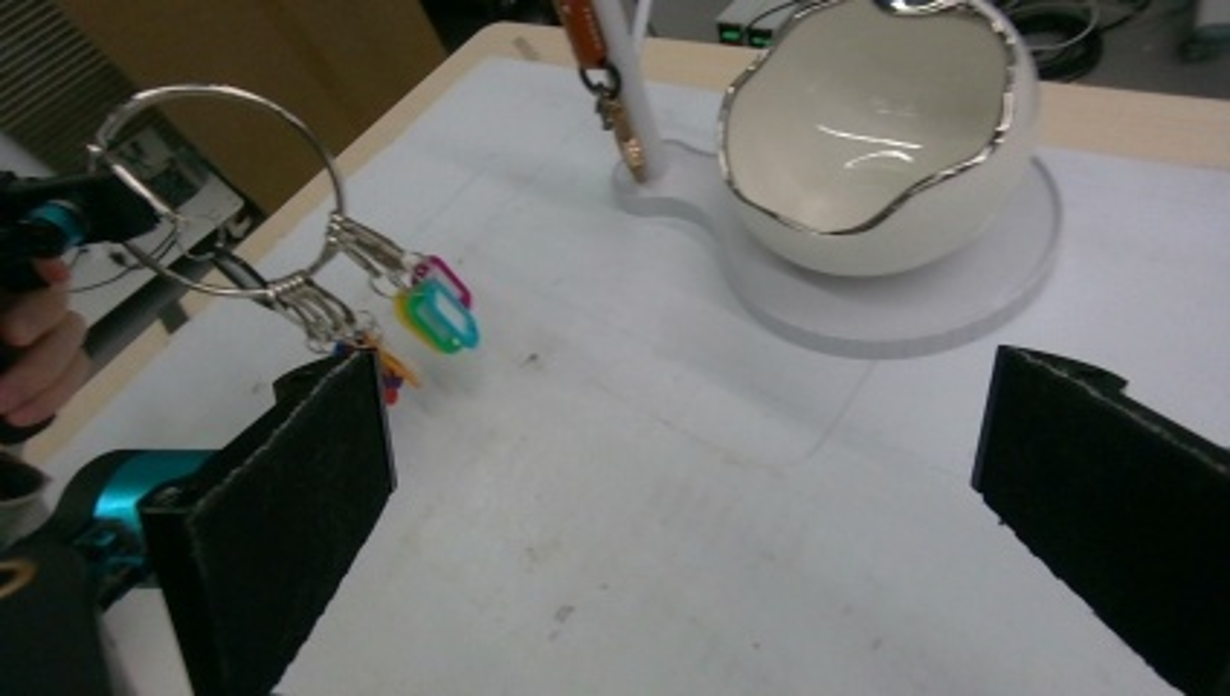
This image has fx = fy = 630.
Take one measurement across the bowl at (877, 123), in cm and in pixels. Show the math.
Real size: about 12.9 cm
Edges: (720, 137), (1034, 137)
Size in the image = 1034 - 720 = 314 px
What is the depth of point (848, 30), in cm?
29.8
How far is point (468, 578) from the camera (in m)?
0.30
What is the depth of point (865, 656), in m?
0.23
